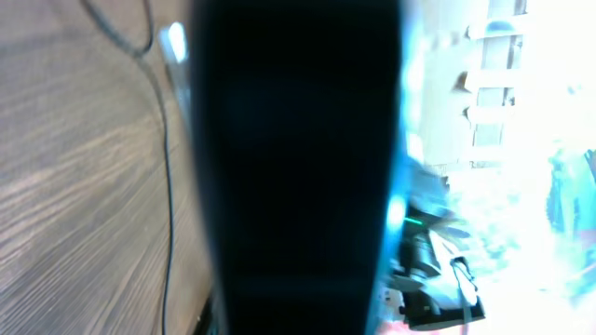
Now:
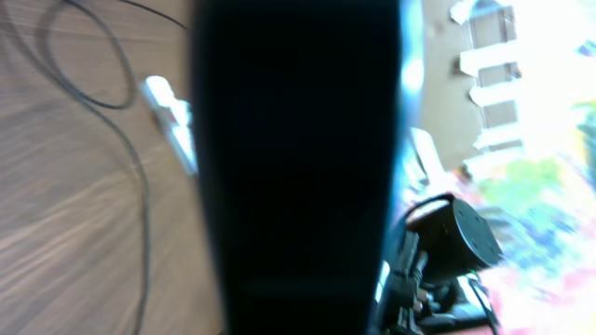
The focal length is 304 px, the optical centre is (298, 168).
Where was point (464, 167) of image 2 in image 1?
[445, 177]
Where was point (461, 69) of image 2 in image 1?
[465, 86]
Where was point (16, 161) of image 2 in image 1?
[34, 92]
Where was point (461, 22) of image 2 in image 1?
[475, 39]
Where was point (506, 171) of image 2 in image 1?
[480, 188]
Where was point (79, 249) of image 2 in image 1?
[89, 204]
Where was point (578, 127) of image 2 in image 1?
[549, 160]
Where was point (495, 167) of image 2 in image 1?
[472, 183]
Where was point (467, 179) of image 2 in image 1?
[445, 188]
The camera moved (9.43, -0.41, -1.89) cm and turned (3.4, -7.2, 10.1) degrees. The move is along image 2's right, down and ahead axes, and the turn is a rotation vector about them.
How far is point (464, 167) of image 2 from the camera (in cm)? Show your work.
Same point in image 1: (445, 177)
Lens distortion: small
With the camera's turn undone = (445, 177) rotated by (-3.4, 7.2, -10.1) degrees = (496, 165)
Parallax in x = 496 − 464 = 32 px
Pixels from centre = 496 − 298 = 198 px
Depth = (focal length × move right − pixels from centre × move ahead) ÷ parallax = (304 × 9.43 − 198 × (-1.89)) ÷ 32 = (2866.72 − (-374.22)) ÷ 32 = 3240.94 ÷ 32 = 101.3 cm
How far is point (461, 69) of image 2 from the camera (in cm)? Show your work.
Same point in image 1: (465, 86)
Lens distortion: small
With the camera's turn undone = (465, 86) rotated by (-3.4, 7.2, -10.1) degrees = (498, 66)
Parallax in x = 498 − 461 = 37 px
Pixels from centre = 498 − 298 = 200 px
Depth = (focal length × move right − pixels from centre × move ahead) ÷ parallax = (304 × 9.43 − 200 × (-1.89)) ÷ 37 = (2866.72 − (-378)) ÷ 37 = 3244.72 ÷ 37 = 87.7 cm
